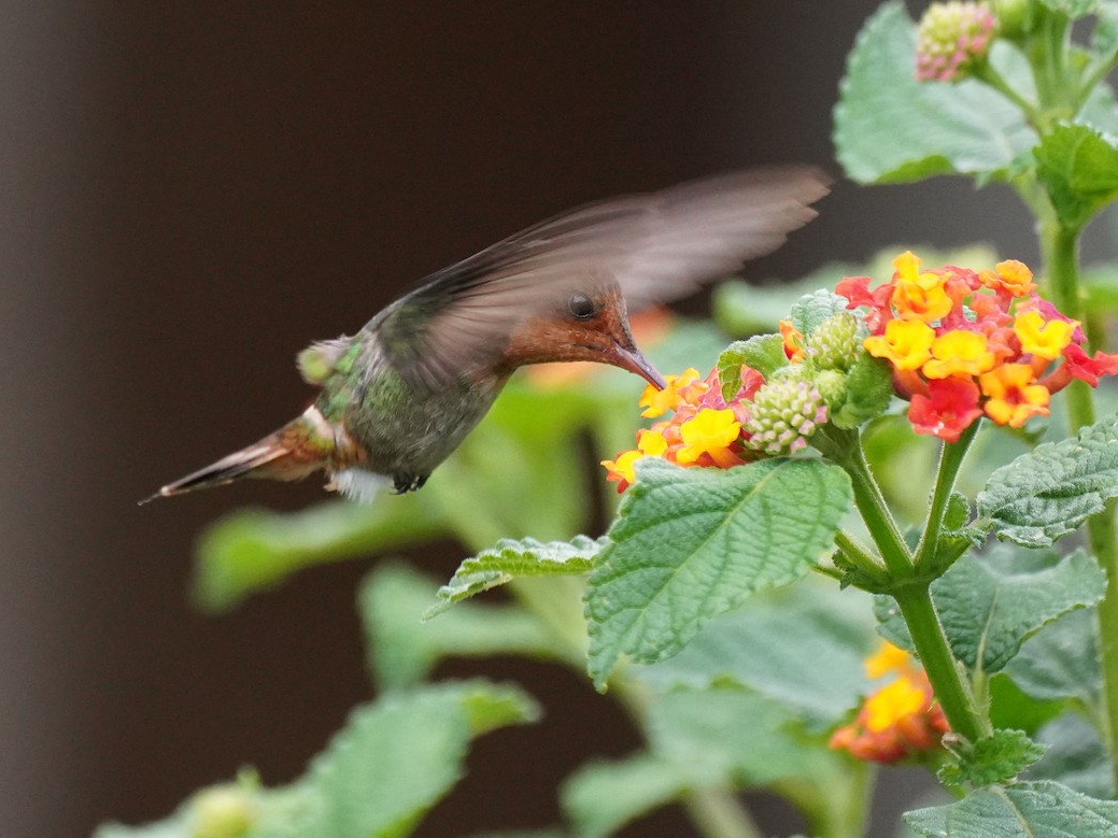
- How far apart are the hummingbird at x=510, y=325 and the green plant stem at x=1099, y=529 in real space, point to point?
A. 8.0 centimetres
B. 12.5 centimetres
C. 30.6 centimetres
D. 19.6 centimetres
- A. 8.0 centimetres
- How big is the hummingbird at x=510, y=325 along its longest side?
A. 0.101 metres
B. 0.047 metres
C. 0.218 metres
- A. 0.101 metres
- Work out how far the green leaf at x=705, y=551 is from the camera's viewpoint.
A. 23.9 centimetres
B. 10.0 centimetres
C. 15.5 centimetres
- A. 23.9 centimetres
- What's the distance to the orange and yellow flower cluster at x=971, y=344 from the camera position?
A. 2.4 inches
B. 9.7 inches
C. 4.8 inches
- B. 9.7 inches
